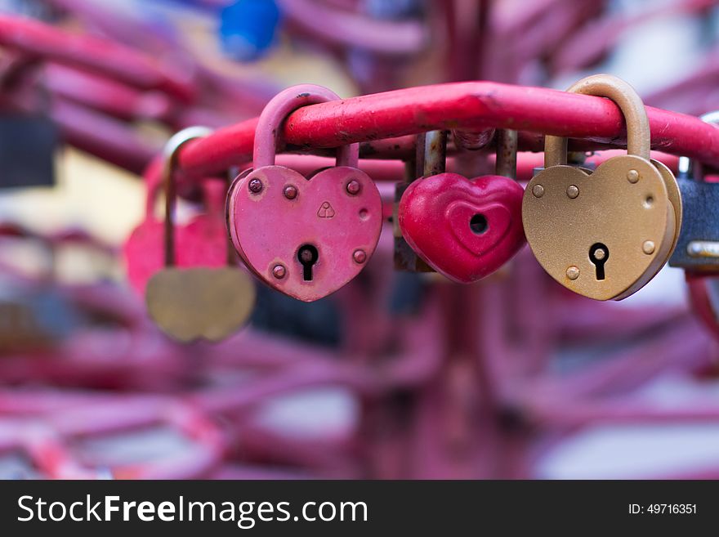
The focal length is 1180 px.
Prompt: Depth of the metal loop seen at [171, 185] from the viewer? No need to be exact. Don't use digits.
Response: Five hundred sixty-four millimetres.

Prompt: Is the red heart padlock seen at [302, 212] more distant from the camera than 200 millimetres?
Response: Yes.

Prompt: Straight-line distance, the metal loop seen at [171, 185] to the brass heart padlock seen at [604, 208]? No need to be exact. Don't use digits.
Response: Two hundred twenty-three millimetres.

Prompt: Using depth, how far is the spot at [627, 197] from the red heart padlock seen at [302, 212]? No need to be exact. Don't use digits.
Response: One hundred twenty-one millimetres.

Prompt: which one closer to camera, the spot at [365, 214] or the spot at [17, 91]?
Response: The spot at [365, 214].

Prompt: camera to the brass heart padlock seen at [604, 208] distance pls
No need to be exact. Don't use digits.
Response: Four hundred thirty-three millimetres.

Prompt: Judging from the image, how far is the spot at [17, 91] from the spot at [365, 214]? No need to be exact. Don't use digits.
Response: Three hundred fifty-six millimetres.

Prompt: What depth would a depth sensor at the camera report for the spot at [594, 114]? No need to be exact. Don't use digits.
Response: Four hundred twenty-six millimetres.

